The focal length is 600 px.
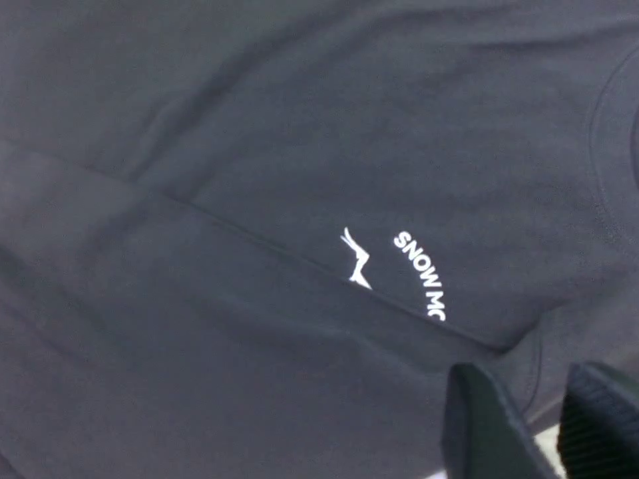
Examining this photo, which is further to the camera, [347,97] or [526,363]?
[347,97]

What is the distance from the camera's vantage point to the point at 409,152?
0.354 m

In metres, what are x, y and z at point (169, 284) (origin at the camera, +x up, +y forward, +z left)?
(-0.025, 0.335, 0.084)

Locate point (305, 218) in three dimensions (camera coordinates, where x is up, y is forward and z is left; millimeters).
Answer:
(12, 344, 8)

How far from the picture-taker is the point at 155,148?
1.180 feet

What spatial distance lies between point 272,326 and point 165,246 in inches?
3.05

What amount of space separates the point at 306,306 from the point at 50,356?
14.1 cm

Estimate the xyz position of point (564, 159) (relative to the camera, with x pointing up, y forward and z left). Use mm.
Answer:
(45, 347, -139)

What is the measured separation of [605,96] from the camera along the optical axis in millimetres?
358

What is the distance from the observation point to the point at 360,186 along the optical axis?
34.9 centimetres

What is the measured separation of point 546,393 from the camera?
29.7 cm

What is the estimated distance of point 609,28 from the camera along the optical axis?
1.219 feet

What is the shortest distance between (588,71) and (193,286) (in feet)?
0.863

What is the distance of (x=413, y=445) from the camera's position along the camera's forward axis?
30.1 cm

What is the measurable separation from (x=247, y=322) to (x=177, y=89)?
5.98 inches

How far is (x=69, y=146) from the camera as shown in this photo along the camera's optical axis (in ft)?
1.191

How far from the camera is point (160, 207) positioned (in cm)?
34.9

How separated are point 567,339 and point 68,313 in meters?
0.268

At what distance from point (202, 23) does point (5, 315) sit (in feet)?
0.693
